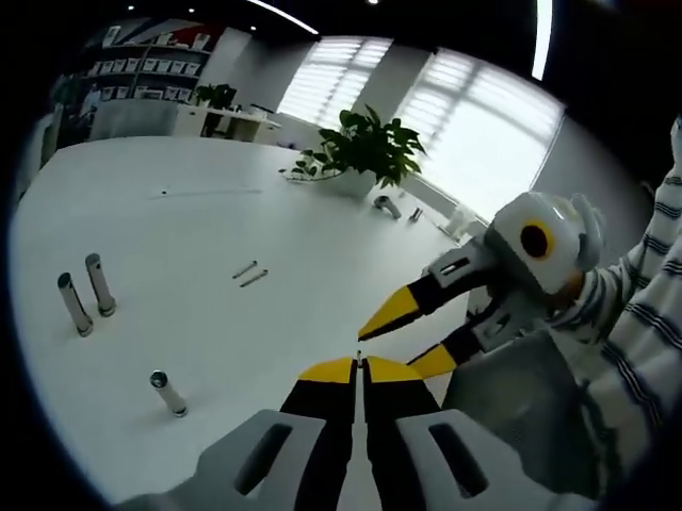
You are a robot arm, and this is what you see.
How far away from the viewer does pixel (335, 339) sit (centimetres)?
It's 26.9 centimetres away.

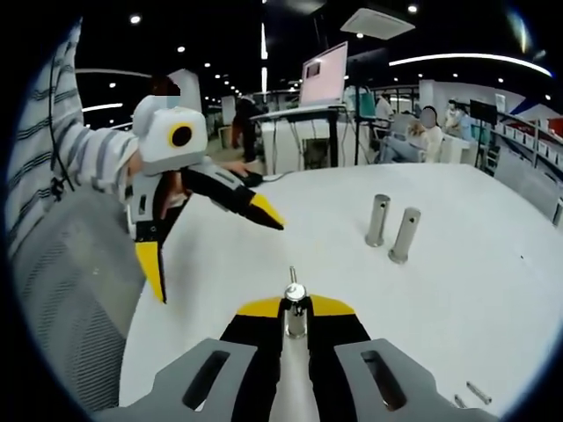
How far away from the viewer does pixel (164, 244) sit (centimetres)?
It's 25.2 centimetres away.

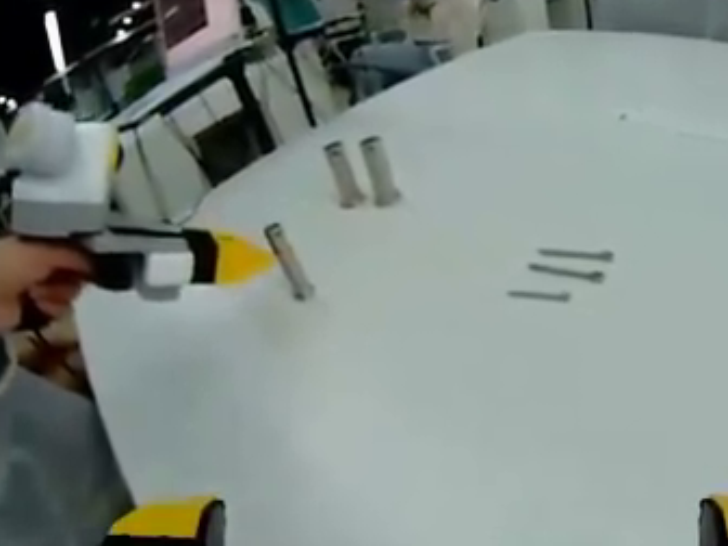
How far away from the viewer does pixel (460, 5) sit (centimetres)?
It's 201.3 centimetres away.

